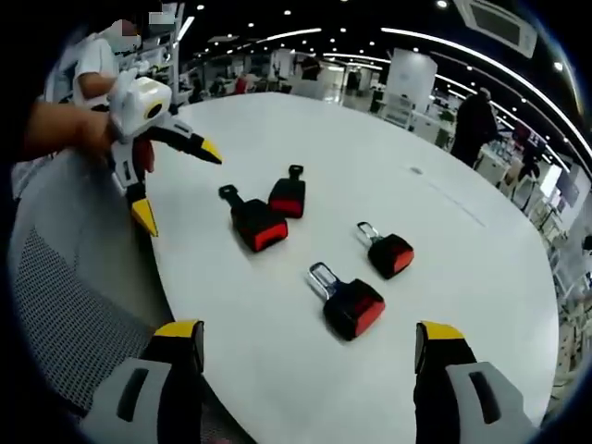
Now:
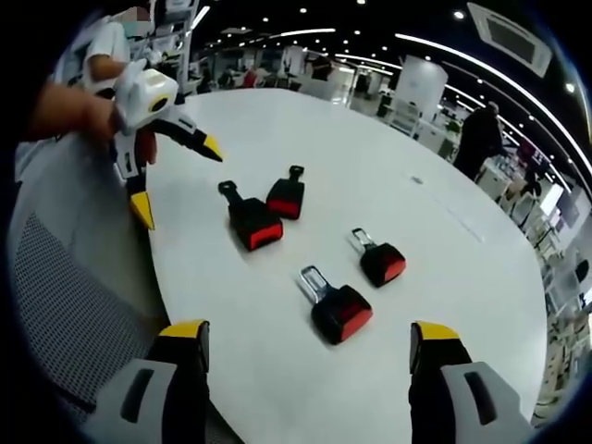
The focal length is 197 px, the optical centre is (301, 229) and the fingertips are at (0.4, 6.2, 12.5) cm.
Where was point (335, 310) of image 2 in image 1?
[347, 305]
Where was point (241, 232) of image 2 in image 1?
[245, 234]
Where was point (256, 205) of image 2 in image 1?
[258, 206]
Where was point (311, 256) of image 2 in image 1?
[317, 253]
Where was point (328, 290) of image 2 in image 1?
[339, 286]
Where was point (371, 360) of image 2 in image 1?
[386, 353]
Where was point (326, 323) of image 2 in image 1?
[338, 318]
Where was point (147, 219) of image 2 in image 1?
[149, 225]
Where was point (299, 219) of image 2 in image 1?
[302, 217]
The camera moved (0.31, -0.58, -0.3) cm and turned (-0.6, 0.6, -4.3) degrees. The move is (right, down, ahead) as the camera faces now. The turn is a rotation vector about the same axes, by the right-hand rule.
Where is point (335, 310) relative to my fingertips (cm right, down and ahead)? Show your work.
Same point in image 1: (347, 305)
Lens distortion: small
Without the rotation = (347, 305) rotated by (0.6, -0.6, 4.3) degrees = (339, 306)
Shift in x = 339 - 335 = 4 px, too small to triangulate
Estimated depth ≈ 18.0 cm
Right of the camera ≈ 3.3 cm
Down from the camera ≈ 8.0 cm
From the fingertips = (right, down, depth) - fingertips = (3.3, 8.0, 18.0) - (0.4, 6.2, 12.5) = (2.9, 1.8, 5.5) cm
Is that point where the fingertips would close? no
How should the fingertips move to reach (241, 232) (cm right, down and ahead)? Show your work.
Same point in image 1: (245, 234)
Lens distortion: small
Without the rotation = (245, 234) rotated by (0.6, -0.6, 4.3) degrees = (243, 228)
Shift in y = 228 - 232 = -4 px, too small to triangulate
Estimated depth ≈ 23.2 cm
Right of the camera = (x - centre x) * depth / focal length = (241 - 301) * 23.2 / 197 = -7.1 cm
Down from the camera = (y - centre y) * depth / focal length = (232 - 229) * 23.2 / 197 = 0.4 cm
From the fingertips = (right, down, depth) - fingertips = (-7.1, 0.4, 23.2) - (0.4, 6.2, 12.5) = (-7.5, -5.8, 10.7) cm
Is that point where the fingertips would close? no
